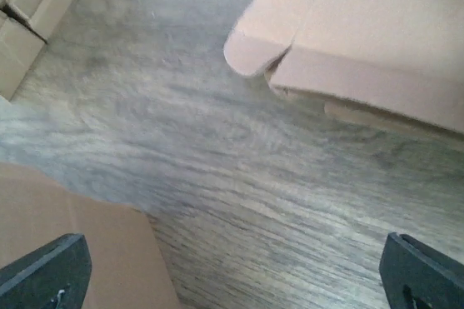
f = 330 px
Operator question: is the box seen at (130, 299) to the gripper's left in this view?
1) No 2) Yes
2
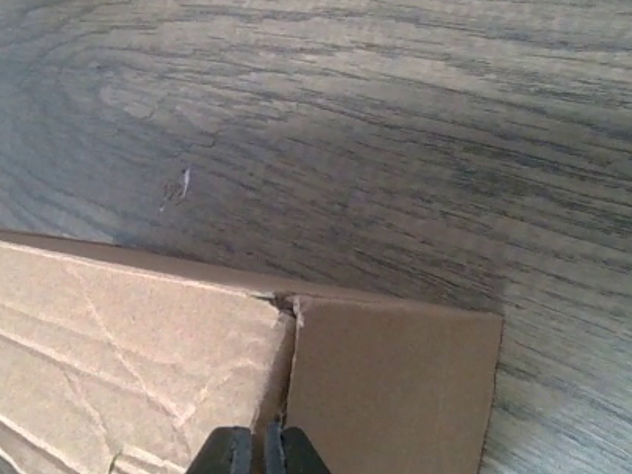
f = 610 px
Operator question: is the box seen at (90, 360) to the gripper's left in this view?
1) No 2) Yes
2
